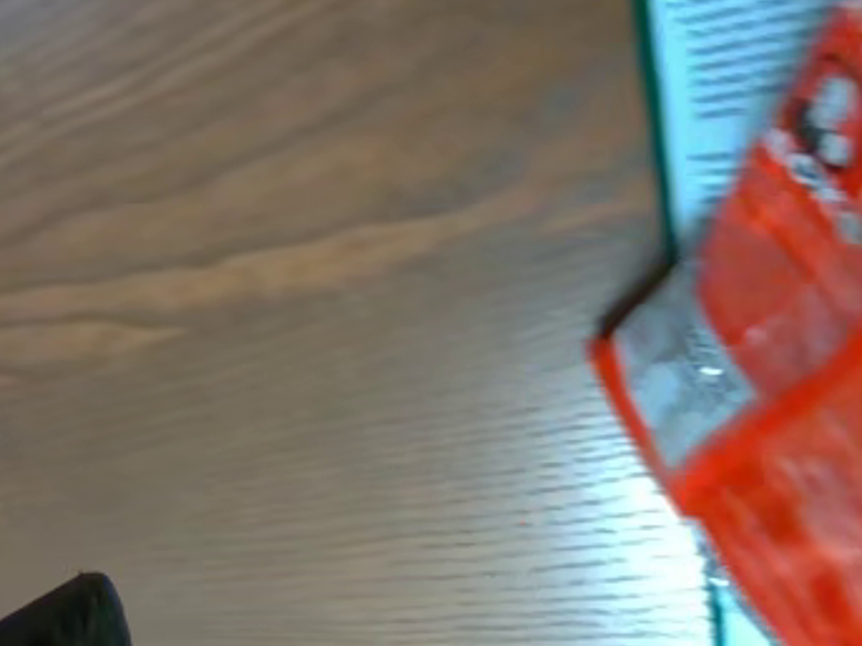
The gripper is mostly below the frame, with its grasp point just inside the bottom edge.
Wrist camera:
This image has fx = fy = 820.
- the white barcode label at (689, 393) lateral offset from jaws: 0.03 metres right
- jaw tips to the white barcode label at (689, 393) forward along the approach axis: 0.07 metres
